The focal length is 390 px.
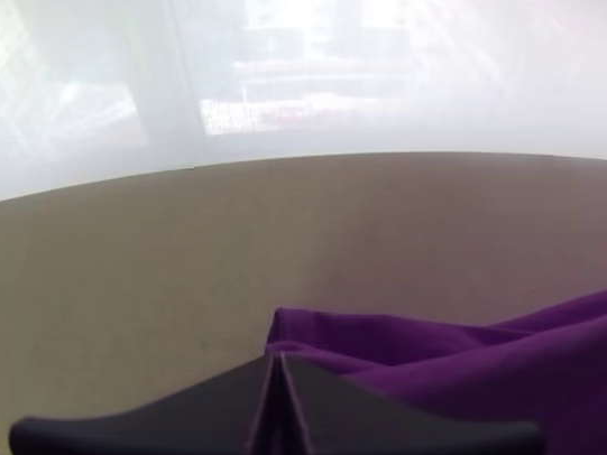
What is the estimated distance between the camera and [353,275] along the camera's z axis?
0.791ft

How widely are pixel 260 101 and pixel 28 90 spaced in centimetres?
33.4

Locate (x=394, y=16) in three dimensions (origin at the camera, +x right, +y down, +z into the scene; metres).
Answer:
(0.117, -0.267, 0.427)

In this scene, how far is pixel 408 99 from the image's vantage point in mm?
535

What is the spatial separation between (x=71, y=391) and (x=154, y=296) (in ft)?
0.28

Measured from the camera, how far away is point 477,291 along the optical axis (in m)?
0.24

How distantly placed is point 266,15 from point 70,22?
9.48 inches

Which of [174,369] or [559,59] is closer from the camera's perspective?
[174,369]

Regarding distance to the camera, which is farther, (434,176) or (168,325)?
(434,176)

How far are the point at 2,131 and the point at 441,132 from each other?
69.1cm

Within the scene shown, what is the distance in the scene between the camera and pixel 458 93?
1.728ft

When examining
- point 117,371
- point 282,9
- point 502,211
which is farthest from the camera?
point 282,9

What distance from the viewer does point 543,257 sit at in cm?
25.1

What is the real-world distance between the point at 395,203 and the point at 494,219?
0.08m

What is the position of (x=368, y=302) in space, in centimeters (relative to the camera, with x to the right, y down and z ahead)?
(4.0, 4.5, 23.1)

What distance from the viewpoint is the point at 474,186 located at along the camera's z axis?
0.28m

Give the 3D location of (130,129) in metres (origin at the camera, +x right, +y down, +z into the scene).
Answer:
(-0.249, -0.149, 0.516)

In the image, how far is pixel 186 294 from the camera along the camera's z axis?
23.2cm

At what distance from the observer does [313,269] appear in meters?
0.24

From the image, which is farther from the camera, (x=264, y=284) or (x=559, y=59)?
(x=559, y=59)

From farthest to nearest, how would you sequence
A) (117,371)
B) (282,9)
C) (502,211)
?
(282,9)
(502,211)
(117,371)

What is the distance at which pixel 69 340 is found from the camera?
0.21 meters

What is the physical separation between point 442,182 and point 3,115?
58.1 centimetres
